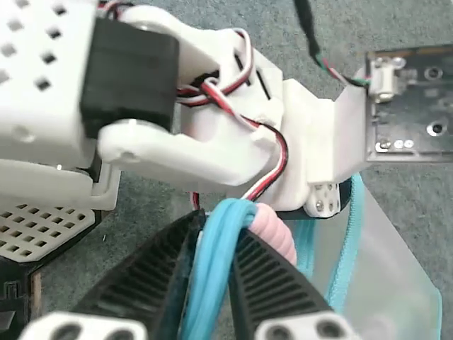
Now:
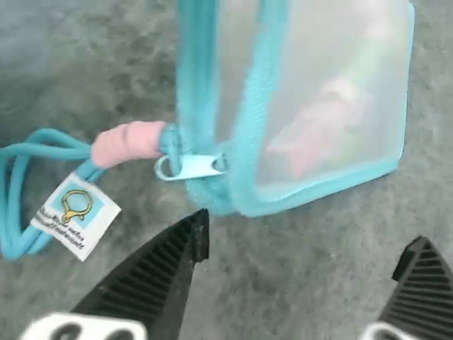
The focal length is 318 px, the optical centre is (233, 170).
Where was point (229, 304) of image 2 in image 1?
out of view
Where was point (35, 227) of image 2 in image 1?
hidden
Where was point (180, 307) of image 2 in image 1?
on the gripper
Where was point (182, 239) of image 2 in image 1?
on the gripper
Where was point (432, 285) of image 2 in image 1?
on the gripper
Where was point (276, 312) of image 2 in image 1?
out of view
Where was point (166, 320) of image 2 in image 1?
on the gripper
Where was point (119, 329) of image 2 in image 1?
on the gripper
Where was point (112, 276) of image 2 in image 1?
on the gripper
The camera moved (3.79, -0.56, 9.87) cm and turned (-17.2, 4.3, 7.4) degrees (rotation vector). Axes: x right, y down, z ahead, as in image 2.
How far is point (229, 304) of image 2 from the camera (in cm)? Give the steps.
In image 1: out of view, so can't triangulate
Depth ≈ 20.9 cm
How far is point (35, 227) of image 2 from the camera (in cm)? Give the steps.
In image 1: hidden, so can't triangulate
Depth ≈ 16.8 cm
